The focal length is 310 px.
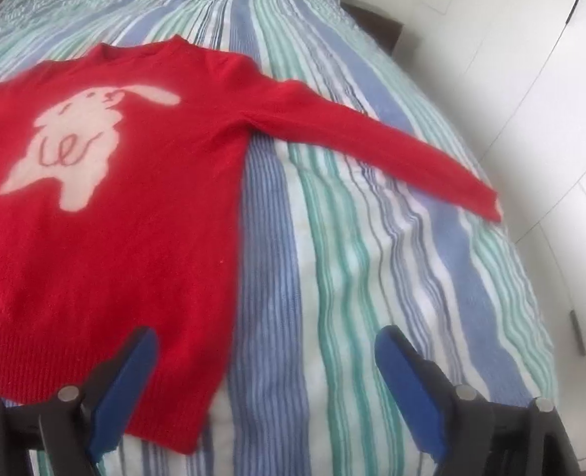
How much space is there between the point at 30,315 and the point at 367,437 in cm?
24.4

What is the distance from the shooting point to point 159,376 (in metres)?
0.161

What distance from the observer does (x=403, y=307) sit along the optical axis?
23.9cm

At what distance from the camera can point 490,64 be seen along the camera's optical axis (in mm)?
972

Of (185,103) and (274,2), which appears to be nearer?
(185,103)

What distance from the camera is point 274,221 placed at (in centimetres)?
25.4

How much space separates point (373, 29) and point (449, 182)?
1.417 meters

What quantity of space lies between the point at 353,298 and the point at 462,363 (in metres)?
0.112

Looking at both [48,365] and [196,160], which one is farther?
[196,160]

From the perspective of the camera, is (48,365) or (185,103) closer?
(48,365)

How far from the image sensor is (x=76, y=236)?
0.191m

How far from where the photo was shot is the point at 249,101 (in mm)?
346

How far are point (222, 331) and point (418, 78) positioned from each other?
6.013ft

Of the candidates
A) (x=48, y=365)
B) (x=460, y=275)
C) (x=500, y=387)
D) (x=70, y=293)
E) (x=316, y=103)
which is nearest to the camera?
(x=48, y=365)

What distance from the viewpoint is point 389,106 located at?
1.384 feet

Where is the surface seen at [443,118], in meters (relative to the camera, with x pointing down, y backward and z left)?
(-0.200, -0.450, -0.256)

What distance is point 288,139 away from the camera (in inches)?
13.19

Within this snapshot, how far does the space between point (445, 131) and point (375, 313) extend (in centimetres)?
34.5

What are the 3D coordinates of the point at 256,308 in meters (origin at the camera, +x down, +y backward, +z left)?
(0.048, -0.208, 0.025)

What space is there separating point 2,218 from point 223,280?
204mm

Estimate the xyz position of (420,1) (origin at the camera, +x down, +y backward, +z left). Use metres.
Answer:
(-1.476, -1.388, -0.839)

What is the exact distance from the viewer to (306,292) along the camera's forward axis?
223mm

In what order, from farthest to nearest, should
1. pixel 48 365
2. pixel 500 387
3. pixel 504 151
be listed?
pixel 504 151 > pixel 500 387 > pixel 48 365
